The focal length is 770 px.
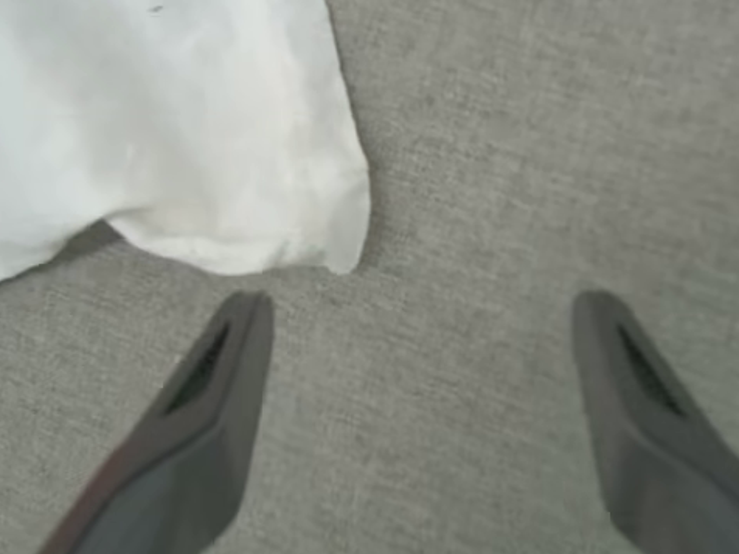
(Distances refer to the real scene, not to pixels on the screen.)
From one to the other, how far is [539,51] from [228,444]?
10.7 centimetres

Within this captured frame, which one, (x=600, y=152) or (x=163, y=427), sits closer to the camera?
(x=163, y=427)

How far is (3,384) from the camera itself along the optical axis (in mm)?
187

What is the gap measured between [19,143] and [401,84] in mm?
78

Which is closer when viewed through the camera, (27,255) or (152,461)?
(152,461)

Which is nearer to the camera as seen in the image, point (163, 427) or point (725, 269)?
point (163, 427)

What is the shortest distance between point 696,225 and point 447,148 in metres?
0.052

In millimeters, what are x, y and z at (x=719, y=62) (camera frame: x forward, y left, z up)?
(147, -70, 43)

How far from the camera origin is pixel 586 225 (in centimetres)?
15.2

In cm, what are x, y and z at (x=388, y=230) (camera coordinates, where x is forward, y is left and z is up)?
(16.2, -0.4, 1.0)

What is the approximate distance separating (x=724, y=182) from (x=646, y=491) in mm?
87

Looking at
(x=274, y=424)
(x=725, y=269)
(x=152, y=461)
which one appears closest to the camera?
(x=152, y=461)

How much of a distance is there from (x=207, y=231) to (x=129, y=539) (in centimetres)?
9.2

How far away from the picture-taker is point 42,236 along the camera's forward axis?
0.530 ft

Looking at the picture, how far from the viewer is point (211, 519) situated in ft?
0.279

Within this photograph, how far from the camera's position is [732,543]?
7.1cm

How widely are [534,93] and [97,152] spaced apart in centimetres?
8.9

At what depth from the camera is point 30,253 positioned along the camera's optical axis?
16.9cm

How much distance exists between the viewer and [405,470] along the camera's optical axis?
16.2 centimetres

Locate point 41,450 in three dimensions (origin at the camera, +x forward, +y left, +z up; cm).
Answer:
(18.5, 7.8, -4.1)

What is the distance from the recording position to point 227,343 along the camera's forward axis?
96mm

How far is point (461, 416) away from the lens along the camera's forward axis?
15.9cm

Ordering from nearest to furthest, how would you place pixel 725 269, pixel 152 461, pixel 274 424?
pixel 152 461
pixel 725 269
pixel 274 424
